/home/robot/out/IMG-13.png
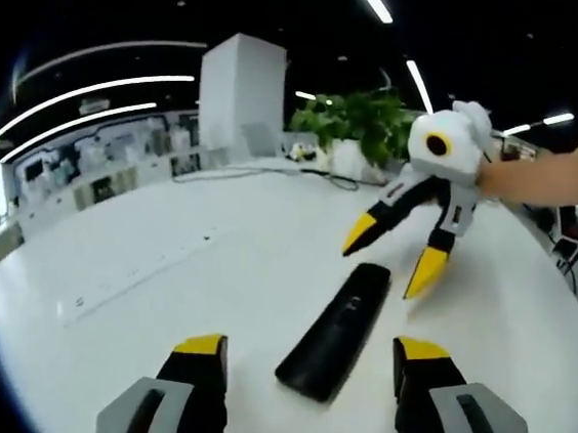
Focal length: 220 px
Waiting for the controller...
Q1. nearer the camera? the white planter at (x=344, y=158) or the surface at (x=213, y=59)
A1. white planter at (x=344, y=158)

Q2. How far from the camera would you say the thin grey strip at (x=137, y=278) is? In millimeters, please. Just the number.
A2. 211

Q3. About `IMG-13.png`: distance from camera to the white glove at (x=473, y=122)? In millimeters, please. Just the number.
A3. 140

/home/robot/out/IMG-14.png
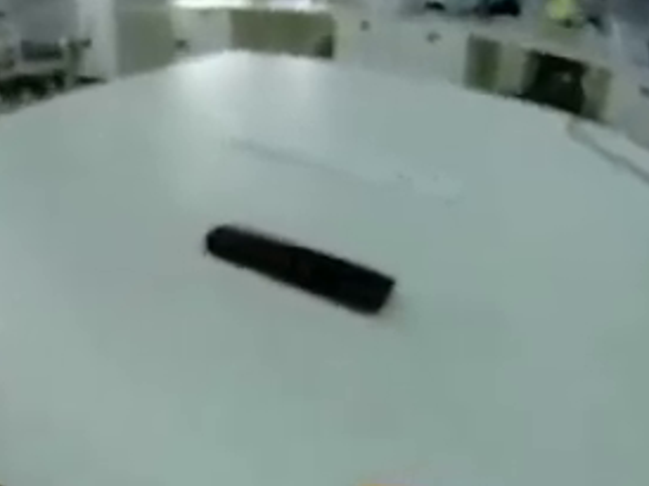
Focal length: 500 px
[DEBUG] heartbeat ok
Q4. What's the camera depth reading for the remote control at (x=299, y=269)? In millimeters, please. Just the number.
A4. 366

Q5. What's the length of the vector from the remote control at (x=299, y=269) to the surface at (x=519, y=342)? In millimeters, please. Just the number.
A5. 171

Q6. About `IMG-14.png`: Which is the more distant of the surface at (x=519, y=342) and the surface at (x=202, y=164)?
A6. surface at (x=202, y=164)

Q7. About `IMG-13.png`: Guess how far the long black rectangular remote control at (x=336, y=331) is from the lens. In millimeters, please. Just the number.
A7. 139

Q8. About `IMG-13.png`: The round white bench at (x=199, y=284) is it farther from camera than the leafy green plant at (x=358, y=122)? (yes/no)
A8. No

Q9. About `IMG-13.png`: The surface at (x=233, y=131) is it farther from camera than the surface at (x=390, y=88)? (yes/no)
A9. Yes

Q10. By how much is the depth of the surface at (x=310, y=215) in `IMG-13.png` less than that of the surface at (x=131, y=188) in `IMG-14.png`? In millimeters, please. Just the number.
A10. 99

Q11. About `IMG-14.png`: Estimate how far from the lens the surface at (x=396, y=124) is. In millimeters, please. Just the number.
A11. 741

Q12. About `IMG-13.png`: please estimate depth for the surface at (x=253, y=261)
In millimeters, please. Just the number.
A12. 251

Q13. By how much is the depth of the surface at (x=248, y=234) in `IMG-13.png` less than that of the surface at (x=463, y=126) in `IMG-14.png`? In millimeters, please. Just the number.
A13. 448

